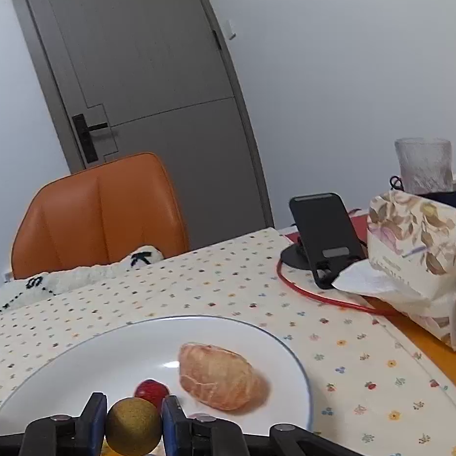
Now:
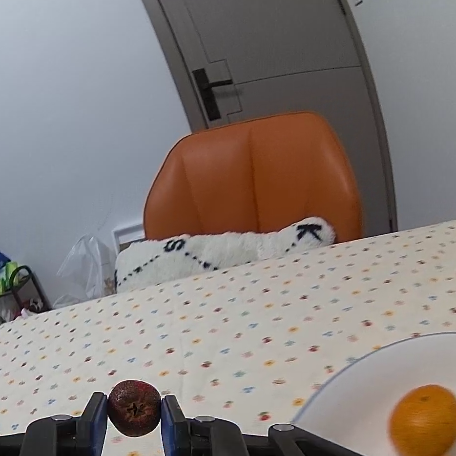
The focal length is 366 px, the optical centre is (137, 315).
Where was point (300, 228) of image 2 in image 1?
[133, 257]
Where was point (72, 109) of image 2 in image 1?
out of view
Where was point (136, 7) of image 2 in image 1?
[24, 57]
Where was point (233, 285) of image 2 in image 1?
[50, 309]
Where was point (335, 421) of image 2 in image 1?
[54, 384]
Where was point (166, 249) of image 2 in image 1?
[28, 286]
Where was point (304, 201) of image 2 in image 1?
[140, 233]
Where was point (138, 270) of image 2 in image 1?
[6, 306]
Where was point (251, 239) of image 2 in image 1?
[96, 271]
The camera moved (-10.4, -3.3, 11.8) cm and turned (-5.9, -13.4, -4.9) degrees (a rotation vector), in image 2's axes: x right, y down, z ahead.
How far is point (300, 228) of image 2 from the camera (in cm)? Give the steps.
Same point in image 1: (133, 257)
Lens distortion: too large to triangulate
Estimated depth ≈ 55.9 cm
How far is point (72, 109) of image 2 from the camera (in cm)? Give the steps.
Same point in image 1: out of view, so can't triangulate
Estimated depth ≈ 142.5 cm
